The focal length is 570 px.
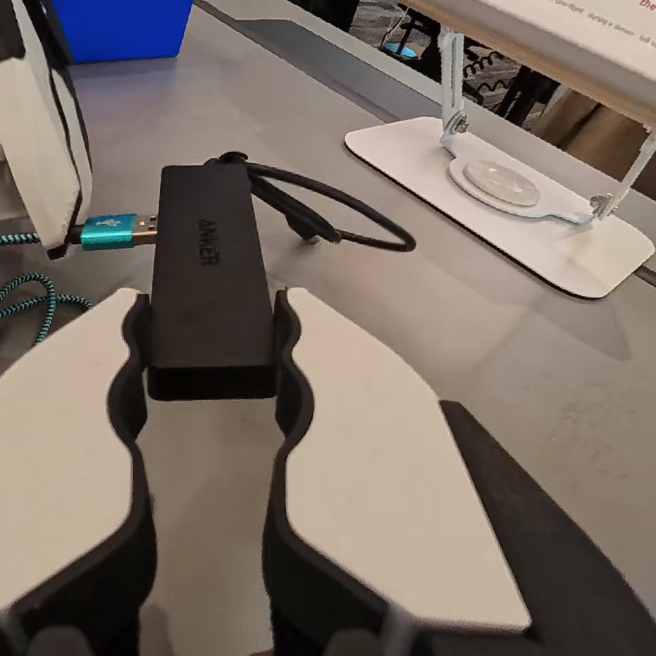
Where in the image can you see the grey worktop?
[452, 387]

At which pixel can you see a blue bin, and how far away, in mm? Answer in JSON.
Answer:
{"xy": [122, 8], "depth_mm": 420}

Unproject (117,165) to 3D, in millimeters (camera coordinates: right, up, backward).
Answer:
(-136, 102, -339)

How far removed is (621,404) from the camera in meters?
0.341

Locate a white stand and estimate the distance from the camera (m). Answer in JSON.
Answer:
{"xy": [510, 191], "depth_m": 0.488}

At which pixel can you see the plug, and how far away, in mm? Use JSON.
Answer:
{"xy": [118, 231], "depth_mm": 169}

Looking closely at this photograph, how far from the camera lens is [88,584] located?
0.203 feet

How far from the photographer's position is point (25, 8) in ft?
0.592

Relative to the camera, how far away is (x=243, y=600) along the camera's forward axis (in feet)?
0.587

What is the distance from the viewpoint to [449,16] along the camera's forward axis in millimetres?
380

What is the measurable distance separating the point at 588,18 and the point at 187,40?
0.357m

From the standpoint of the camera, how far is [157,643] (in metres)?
0.159

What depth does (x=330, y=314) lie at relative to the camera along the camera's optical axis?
11.8 centimetres

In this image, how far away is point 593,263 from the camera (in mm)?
454

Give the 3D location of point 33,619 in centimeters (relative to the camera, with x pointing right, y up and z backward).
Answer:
(-3.3, -3.2, -5.6)
